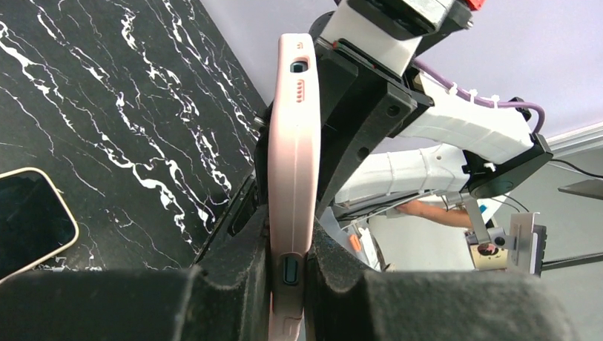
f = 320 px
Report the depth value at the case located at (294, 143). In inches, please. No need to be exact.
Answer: approx. 3 in
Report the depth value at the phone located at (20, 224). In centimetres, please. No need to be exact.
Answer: approx. 24 cm
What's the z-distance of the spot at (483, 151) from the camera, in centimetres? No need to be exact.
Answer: approx. 41 cm
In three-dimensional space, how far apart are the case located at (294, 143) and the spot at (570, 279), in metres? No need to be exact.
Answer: approx. 3.26 m
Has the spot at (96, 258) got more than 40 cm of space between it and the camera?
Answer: no
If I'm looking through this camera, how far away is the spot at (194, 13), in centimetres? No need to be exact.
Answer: approx. 58 cm
